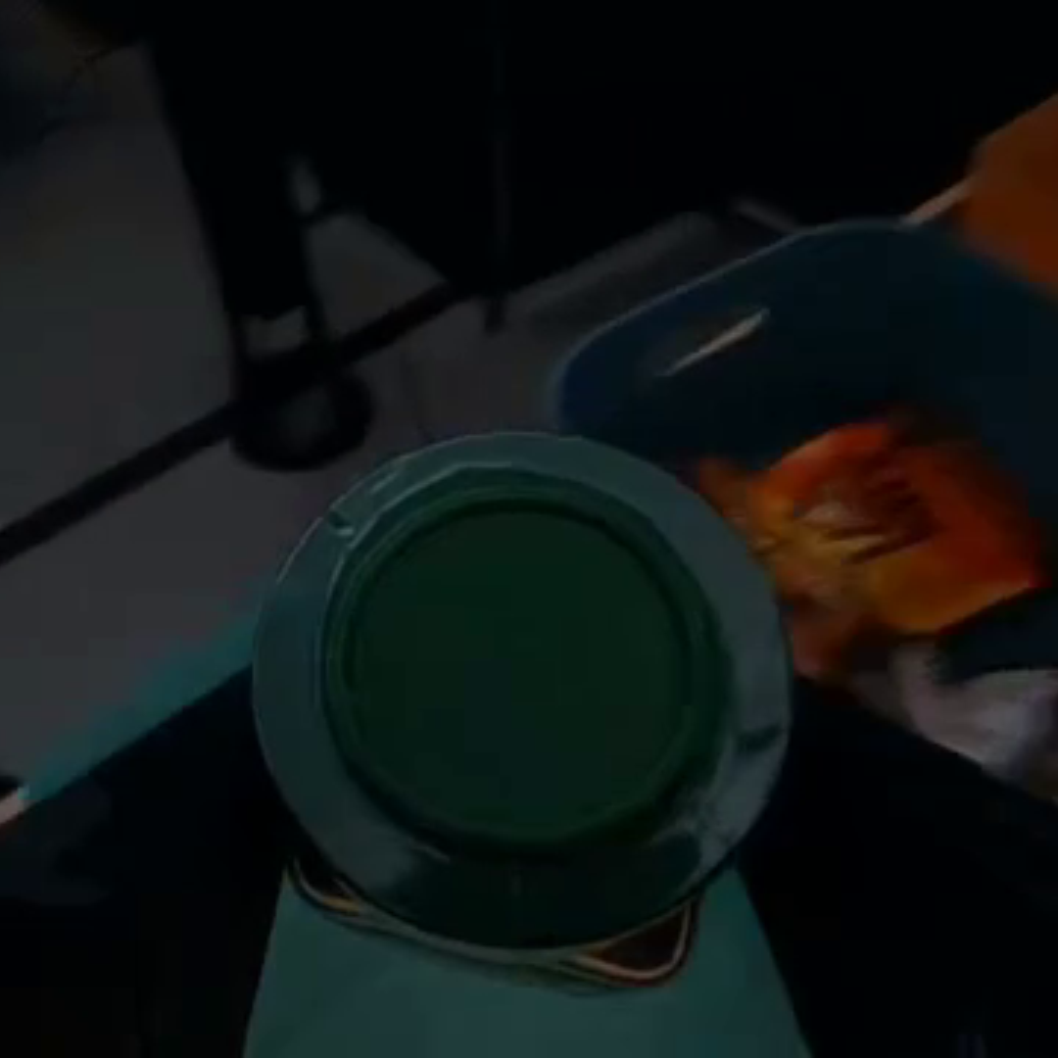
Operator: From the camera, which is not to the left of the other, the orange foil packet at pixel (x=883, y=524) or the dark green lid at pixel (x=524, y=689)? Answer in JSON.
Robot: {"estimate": "the orange foil packet"}
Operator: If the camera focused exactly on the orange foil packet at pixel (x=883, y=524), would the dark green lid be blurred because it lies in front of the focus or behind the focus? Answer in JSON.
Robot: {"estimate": "in front of the focus"}
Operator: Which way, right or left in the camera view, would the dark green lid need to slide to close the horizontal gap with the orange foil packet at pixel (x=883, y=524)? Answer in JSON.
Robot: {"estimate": "right"}
